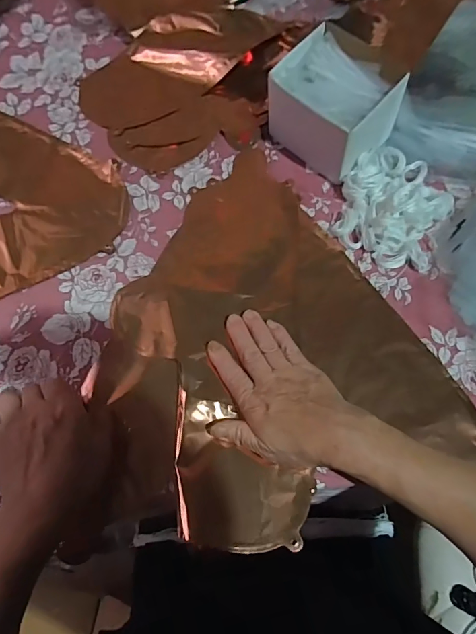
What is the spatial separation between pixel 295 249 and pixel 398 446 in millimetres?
235

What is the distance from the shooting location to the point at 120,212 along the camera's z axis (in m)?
0.49

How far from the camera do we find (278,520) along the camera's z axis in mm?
334

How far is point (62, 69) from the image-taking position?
60.4 cm

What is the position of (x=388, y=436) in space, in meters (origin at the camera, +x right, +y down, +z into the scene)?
(0.120, 0.098, 0.318)

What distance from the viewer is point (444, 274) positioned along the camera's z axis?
1.488 ft

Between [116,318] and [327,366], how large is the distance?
0.22 m

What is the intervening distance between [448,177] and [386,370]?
26.2 cm

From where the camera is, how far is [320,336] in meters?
0.42

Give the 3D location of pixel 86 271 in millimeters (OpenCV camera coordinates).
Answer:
(-165, -44, 456)

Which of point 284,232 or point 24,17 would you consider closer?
point 284,232

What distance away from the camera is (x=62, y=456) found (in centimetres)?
30.2

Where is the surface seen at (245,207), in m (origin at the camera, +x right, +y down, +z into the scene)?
(0.008, -0.118, 0.494)

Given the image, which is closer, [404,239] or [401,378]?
[401,378]

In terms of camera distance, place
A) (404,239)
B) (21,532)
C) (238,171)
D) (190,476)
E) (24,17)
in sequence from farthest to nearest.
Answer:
(24,17) > (238,171) > (404,239) > (190,476) > (21,532)

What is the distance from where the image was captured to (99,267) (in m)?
0.46

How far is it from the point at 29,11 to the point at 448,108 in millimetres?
587

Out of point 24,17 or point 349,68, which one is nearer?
point 349,68

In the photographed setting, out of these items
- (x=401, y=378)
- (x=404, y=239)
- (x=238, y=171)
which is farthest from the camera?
(x=238, y=171)

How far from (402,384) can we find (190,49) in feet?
1.61

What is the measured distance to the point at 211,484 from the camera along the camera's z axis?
351mm

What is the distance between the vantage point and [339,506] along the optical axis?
1.748ft

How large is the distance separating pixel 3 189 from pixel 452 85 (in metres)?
0.56
